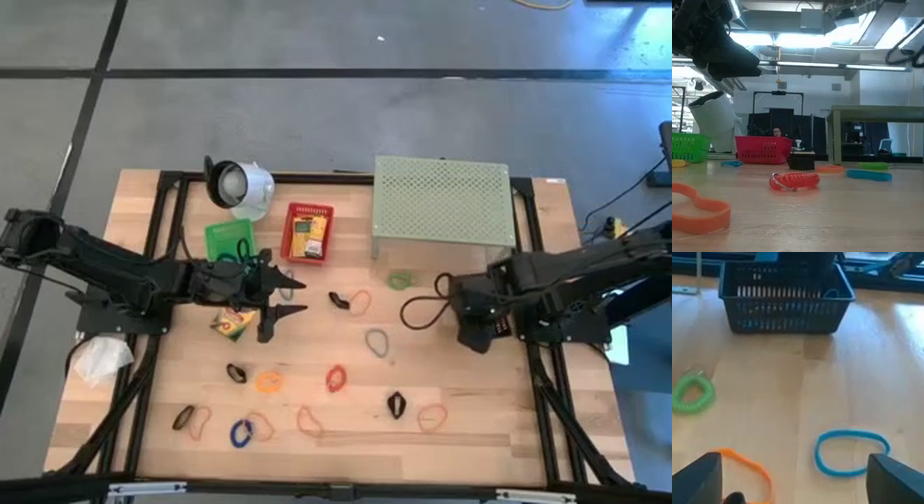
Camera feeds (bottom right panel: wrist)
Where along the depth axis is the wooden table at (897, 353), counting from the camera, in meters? 0.467 meters
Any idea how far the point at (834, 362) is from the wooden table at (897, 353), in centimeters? 8.0 centimeters
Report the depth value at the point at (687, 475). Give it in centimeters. 8.5 centimeters
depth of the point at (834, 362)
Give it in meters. 0.440 meters
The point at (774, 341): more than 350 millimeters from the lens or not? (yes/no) yes
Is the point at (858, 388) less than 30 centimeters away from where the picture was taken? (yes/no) no
